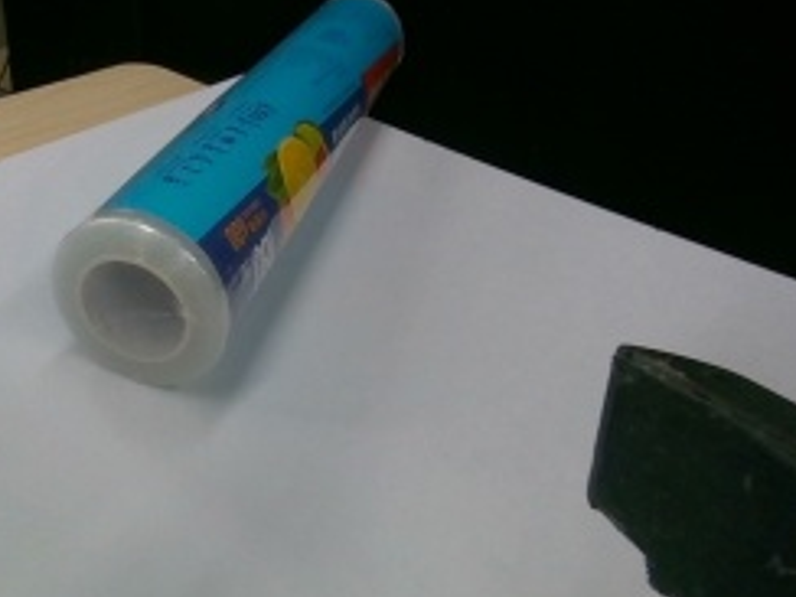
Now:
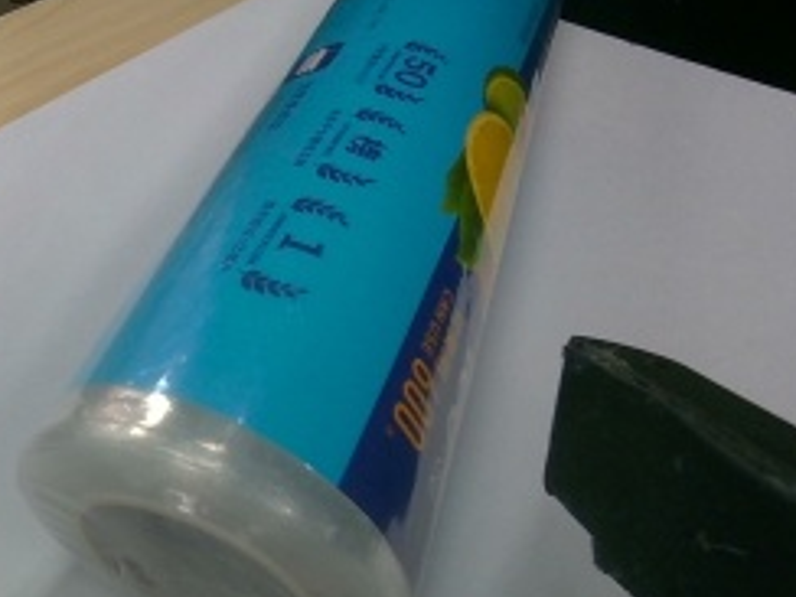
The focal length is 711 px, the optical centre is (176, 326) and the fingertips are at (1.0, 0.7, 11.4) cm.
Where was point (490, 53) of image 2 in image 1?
[302, 113]
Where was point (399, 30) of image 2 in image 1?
[254, 97]
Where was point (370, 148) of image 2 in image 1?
[229, 140]
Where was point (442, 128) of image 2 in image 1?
[267, 137]
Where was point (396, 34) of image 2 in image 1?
[252, 98]
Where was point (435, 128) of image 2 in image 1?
[263, 137]
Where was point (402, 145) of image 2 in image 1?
[245, 140]
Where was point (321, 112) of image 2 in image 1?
[210, 125]
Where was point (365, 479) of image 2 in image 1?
[211, 248]
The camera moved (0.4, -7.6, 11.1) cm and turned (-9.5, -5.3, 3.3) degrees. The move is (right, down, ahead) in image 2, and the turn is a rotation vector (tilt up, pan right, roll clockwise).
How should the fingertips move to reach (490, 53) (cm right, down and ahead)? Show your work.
Match in image 1: (302, 113)
Lens distortion: small
Corrected for the turn = (302, 113) rotated by (9.5, 5.3, -3.3) degrees = (365, -40)
Disparity in x = 365 - 490 = -125 px
Pixels from centre = 365 - 176 = 189 px
Depth = (focal length × move right - pixels from centre × move ahead) / disparity = (711 × 0.4 - 189 × 11.1) / (-125) = (284.4 - 2097.9) / (-125) = -1813.5 / (-125) = 14.5 cm
Right of the camera = (x - centre x) × depth / focal length = (490 - 176) × 14.5 / 711 = 6.4 cm
Down from the camera = (y - centre y) × depth / focal length = (53 - 326) × 14.5 / 711 = -5.6 cm
Offset = (right, down, depth) - fingertips = (6.4, -5.6, 14.5) - (1.0, 0.7, 11.4) = (5.4, -6.3, 3.1) cm
Between the fingers? no
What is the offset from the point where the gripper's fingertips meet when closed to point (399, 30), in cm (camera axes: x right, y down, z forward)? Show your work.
Match in image 1: (254, 97)
Lens distortion: small
Corrected for the turn = (254, 97) rotated by (9.5, 5.3, -3.3) degrees = (312, -53)
Disparity in x = 312 - 399 = -87 px
Pixels from centre = 312 - 176 = 136 px
Depth = (focal length × move right - pixels from centre × move ahead) / disparity = (711 × 0.4 - 136 × 11.1) / (-87) = (284.4 - 1509.6) / (-87) = -1225.2 / (-87) = 14.1 cm
Right of the camera = (x - centre x) × depth / focal length = (399 - 176) × 14.1 / 711 = 4.4 cm
Down from the camera = (y - centre y) × depth / focal length = (30 - 326) × 14.1 / 711 = -5.9 cm
Offset = (right, down, depth) - fingertips = (4.4, -5.9, 14.1) - (1.0, 0.7, 11.4) = (3.4, -6.6, 2.7) cm
Between the fingers? no
